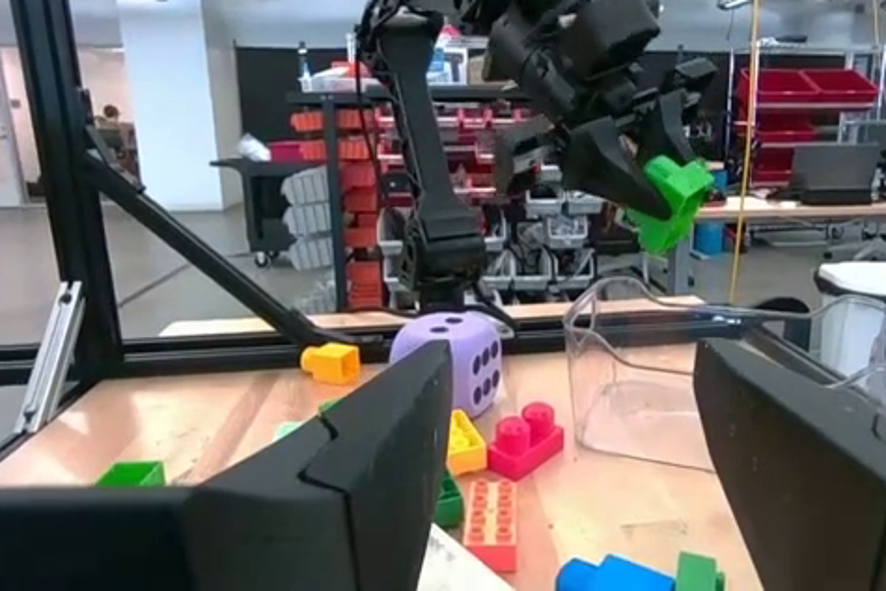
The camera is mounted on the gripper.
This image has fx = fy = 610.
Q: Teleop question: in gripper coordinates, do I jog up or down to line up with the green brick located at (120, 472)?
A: Down
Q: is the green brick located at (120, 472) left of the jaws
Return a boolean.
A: True
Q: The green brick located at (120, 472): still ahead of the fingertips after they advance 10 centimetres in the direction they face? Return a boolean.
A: True
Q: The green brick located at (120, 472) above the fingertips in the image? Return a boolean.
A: False
